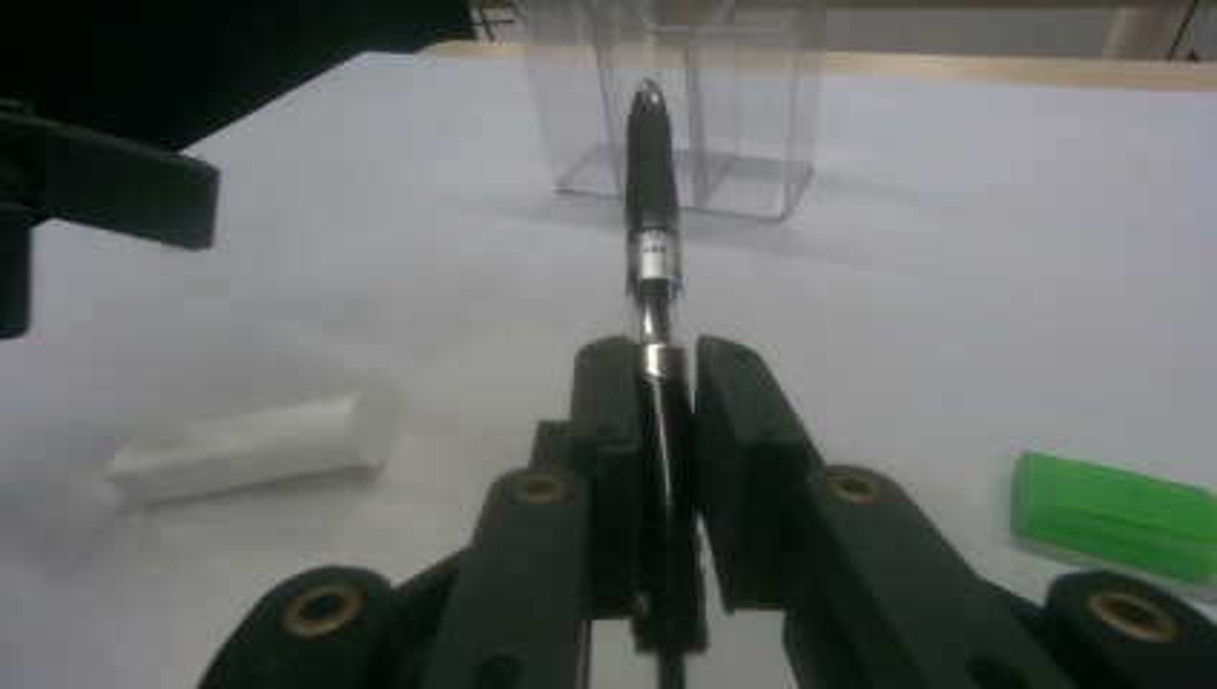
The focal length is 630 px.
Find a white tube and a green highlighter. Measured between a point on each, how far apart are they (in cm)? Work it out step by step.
White tube: pixel (251, 446), depth ≈ 20.7 cm
Green highlighter: pixel (1120, 518), depth ≈ 15.3 cm
Offset across the image ≈ 24.6 cm
Depth offset = 20.7 - 15.3 = 5.4 cm
Straight-line distance = sqrt(offset across the image^2 + depth offset^2) = sqrt(24.6^2 + 5.4^2) = 25.2 cm
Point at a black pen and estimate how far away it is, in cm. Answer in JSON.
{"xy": [647, 159], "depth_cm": 13.5}
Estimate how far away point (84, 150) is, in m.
0.162
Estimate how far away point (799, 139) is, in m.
0.273
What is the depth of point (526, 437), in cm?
21.9
